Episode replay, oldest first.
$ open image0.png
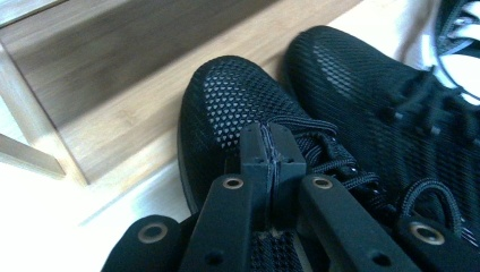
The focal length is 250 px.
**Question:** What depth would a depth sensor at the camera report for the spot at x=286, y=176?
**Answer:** 8.2 centimetres

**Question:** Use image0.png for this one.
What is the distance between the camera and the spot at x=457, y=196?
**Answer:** 13.1 centimetres

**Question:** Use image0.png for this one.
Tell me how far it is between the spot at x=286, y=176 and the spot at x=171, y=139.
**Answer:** 13.5 centimetres

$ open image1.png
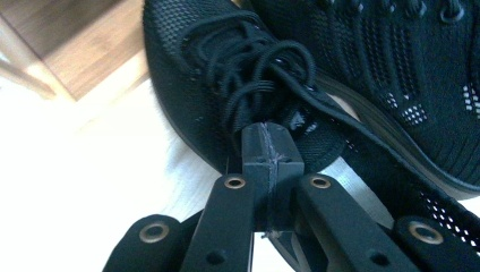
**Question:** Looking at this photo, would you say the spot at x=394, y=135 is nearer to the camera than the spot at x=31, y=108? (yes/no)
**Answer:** yes

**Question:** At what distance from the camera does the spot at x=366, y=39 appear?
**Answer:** 15.6 centimetres

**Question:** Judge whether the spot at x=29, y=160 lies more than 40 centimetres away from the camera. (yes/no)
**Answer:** no

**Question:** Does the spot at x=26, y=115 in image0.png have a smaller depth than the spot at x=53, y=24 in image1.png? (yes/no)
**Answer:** yes

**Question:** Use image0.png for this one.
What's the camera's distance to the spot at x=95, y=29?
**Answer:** 23.8 centimetres

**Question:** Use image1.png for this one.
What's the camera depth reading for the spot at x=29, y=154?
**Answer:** 20.7 centimetres

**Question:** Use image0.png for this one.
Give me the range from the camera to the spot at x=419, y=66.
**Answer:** 22.0 centimetres

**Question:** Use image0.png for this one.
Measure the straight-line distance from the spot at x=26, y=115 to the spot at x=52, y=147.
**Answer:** 4.0 centimetres

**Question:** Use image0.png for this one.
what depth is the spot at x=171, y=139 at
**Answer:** 19.6 centimetres

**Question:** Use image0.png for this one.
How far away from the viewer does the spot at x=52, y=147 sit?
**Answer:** 18.8 centimetres

